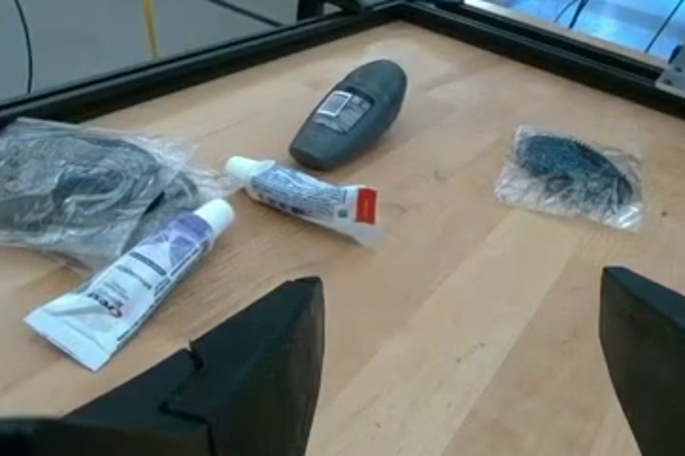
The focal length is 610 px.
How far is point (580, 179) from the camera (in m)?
0.414
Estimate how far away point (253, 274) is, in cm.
30.2
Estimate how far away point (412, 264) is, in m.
0.327
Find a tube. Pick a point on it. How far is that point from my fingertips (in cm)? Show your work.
Where the fingertips would meet: pixel (457, 290), depth: about 11.0 cm
Tube: pixel (87, 321), depth: about 24.8 cm
Ahead = object depth - fingertip depth = 24.8 - 11.0 = 13.8 cm
Right of the fingertips: about -13.8 cm
Down from the fingertips: about 3.7 cm
Straight-line distance = sqrt(ahead^2 + right^2 + down^2) = sqrt(13.8^2 + (-13.8)^2 + 3.7^2) = 19.9 cm
